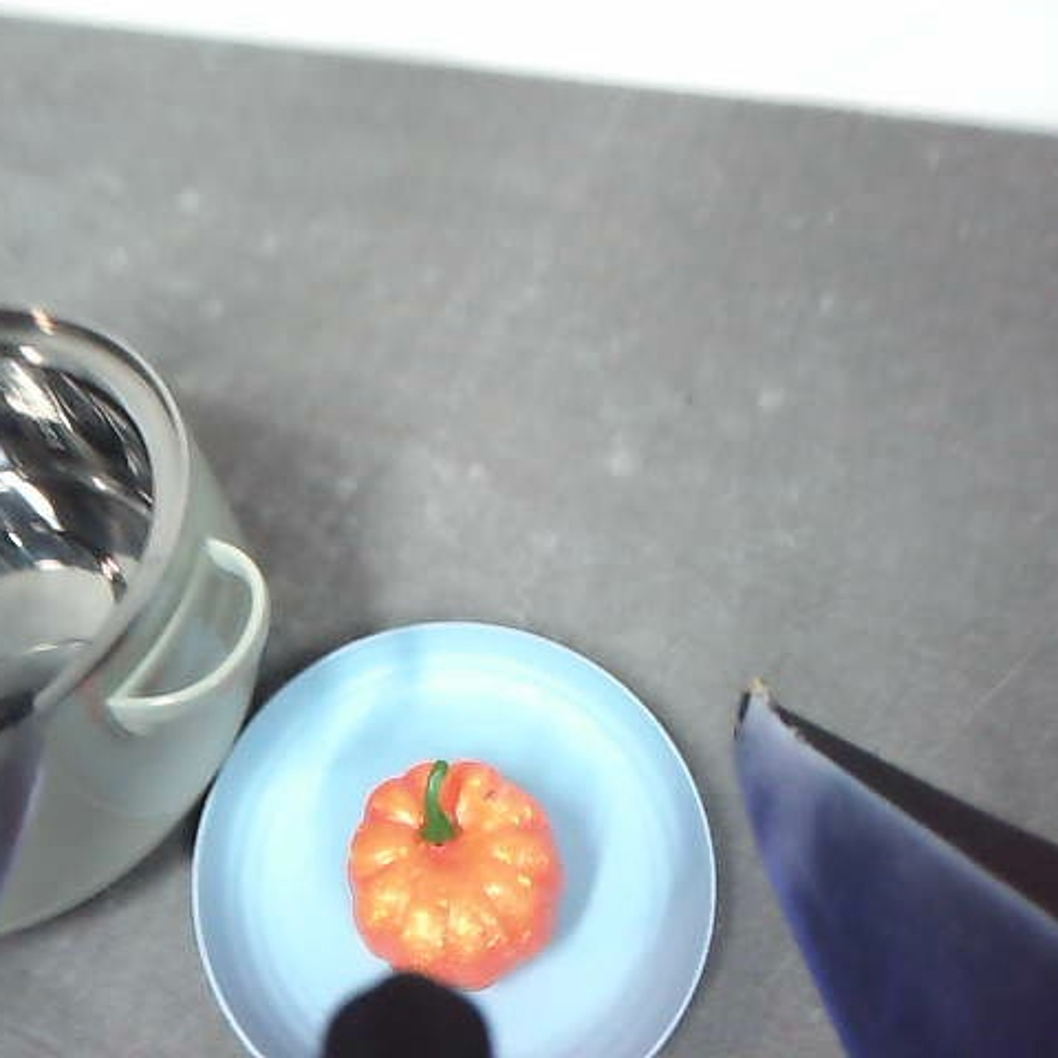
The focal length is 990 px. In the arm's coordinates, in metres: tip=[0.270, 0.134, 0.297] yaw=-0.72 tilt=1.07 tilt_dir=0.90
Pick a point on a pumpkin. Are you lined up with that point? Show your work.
Pumpkin: pixel (455, 871)
Going straight down, the gripper lands: below the image
Offset right in the image ≈ 0.006 m
Offset up in the image ≈ 0.063 m
Image right, in the arm's axes = (cos(yaw), sin(yaw)) = (cos(-0.72), sin(-0.72)) = (0.752, -0.659)
Image up, in the arm's axes = (-sin(yaw), cos(yaw)) = (0.659, 0.752)
Move = offset right × image right + offset up × image up = 0.006 × (0.752, -0.659) + 0.063 × (0.659, 0.752) = (0.046, 0.043) m
Goal = tip + move = (0.270, 0.134) + (0.046, 0.043) = (0.316, 0.177) m
Distance to move = √(0.046² + 0.043²) = 0.063 m
Lined up (within 0.02 m)? 0.063 ≥ 0.02, so no
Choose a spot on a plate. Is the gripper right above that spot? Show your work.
Plate: pixel (596, 772)
Going straight down, the gripper lands: below the image
Offset right in the image ≈ 0.065 m
Offset up in the image ≈ 0.122 m
Image right, in the arm's axes = (cos(yaw), sin(yaw)) = (cos(-0.72), sin(-0.72)) = (0.752, -0.659)
Image up, in the arm's axes = (-sin(yaw), cos(yaw)) = (0.659, 0.752)
Move = offset right × image right + offset up × image up = 0.065 × (0.752, -0.659) + 0.122 × (0.659, 0.752) = (0.129, 0.049) m
Goal = tip + move = (0.270, 0.134) + (0.129, 0.049) = (0.399, 0.183) m
Distance to move = √(0.129² + 0.049²) = 0.138 m
Lined up (within 0.02 m)? 0.138 ≥ 0.02, so no
